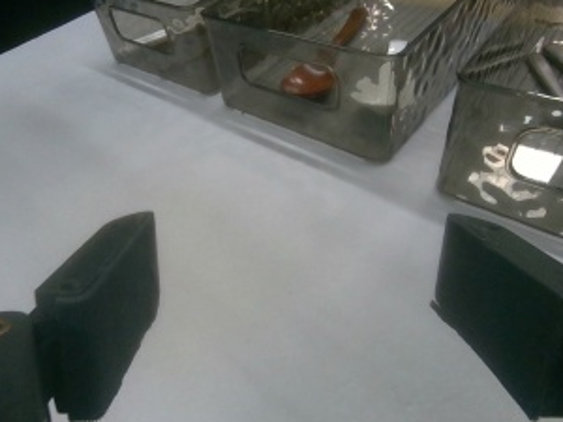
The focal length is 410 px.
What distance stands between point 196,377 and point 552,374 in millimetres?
155

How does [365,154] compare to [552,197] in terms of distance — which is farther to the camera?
[365,154]

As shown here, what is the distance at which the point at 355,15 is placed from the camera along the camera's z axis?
0.410 m

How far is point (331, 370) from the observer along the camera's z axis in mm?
185

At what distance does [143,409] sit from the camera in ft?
0.590

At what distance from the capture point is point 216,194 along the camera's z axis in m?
0.269

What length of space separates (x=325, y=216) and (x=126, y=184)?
0.470 feet

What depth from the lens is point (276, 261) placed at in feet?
0.749

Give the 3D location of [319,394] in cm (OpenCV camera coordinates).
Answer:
(1.7, 8.0, 17.9)

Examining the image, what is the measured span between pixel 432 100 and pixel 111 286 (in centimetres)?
27.6

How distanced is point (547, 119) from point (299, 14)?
269 mm

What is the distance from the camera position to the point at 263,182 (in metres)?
0.272

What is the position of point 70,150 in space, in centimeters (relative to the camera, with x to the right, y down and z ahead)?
(-17.1, -4.9, 31.9)

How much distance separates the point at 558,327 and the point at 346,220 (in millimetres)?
178

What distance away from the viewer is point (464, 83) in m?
0.197

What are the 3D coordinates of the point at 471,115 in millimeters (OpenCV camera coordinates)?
(93, -47, 205)

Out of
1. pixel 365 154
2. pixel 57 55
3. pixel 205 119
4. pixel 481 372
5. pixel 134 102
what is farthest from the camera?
pixel 57 55

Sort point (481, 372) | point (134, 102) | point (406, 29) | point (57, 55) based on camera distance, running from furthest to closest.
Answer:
point (57, 55) > point (406, 29) > point (134, 102) > point (481, 372)

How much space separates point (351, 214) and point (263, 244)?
0.056 m

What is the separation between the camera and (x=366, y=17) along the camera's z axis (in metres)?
0.420

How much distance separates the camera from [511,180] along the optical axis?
215 millimetres

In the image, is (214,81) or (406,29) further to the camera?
(406,29)

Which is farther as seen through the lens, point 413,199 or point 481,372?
point 413,199
